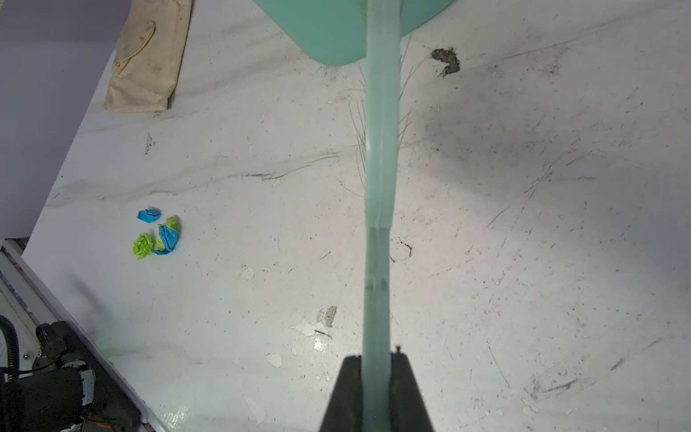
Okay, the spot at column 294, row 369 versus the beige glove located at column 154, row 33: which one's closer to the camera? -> The spot at column 294, row 369
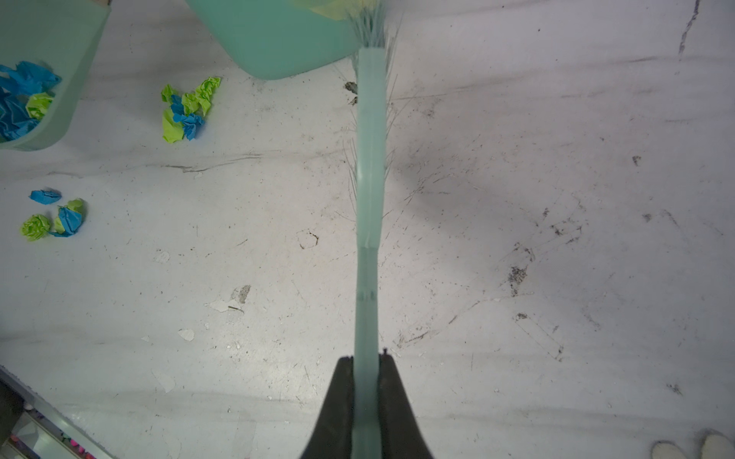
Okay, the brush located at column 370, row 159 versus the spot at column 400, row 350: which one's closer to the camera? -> The brush located at column 370, row 159
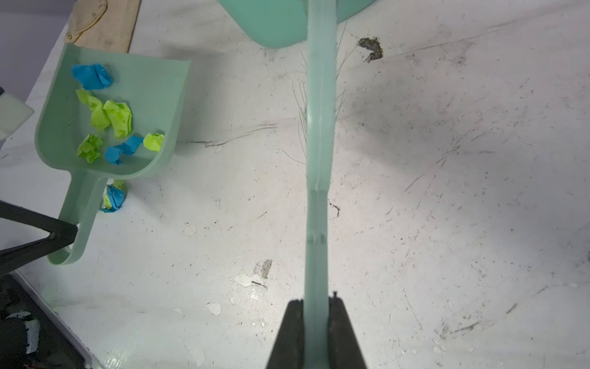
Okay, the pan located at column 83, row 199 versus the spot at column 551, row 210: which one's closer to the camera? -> The spot at column 551, row 210
